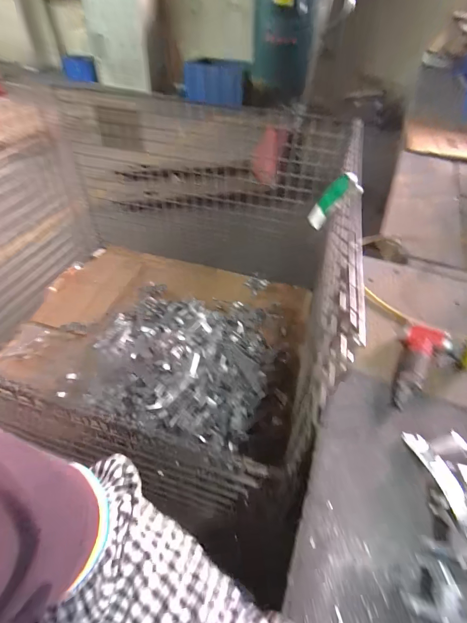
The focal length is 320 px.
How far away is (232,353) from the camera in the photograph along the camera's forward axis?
101.5 centimetres

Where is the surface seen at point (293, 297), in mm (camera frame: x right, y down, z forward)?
(275, -64, 1499)

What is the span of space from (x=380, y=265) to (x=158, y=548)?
27.67 inches

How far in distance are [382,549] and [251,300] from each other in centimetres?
114.5

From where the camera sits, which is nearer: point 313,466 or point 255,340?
point 313,466

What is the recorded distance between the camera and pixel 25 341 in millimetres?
1242

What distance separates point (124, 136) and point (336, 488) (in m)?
1.392

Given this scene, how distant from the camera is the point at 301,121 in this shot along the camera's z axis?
213.2 centimetres

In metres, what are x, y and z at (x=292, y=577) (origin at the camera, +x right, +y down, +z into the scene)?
(0.068, 0.308, 0.376)

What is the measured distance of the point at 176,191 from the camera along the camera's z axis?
1.517 meters

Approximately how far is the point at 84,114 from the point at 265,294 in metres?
1.081

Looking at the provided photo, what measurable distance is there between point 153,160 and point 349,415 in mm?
1299

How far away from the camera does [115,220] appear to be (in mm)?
1659

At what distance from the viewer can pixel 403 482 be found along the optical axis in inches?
17.22

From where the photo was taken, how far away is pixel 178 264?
5.362 ft

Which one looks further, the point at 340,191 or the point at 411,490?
the point at 340,191

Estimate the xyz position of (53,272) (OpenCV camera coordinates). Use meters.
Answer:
(-0.819, -0.178, 1.479)

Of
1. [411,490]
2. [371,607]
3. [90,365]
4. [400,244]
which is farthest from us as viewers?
[90,365]

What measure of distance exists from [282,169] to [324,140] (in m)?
0.184

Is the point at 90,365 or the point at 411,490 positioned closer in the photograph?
the point at 411,490

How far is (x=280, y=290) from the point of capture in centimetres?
151.5

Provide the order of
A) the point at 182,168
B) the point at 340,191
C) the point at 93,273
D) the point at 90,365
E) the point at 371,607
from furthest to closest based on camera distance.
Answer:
the point at 93,273
the point at 182,168
the point at 90,365
the point at 340,191
the point at 371,607

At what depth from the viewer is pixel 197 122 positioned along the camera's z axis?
3.989 feet
